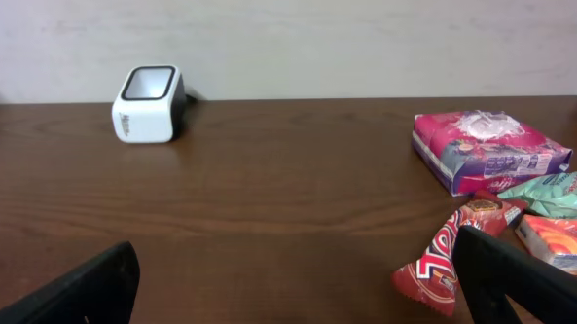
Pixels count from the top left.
- What is the full left/right, up/down, forward/back move of the jaws toward the red candy bar at x=426, y=278?
- 10.9 centimeters right, then 12.3 centimeters down, then 10.9 centimeters forward
- How far is it from the fingertips to the pink tissue pack at x=485, y=153?
- 33.0 centimeters
- Determine if the end effector, advanced 10 centimeters along its pointing direction, would still be short of the teal packet at x=562, y=196.
- yes
- side-to-side offset of the teal packet at x=562, y=196 from fingertips
- 26.5 centimeters right
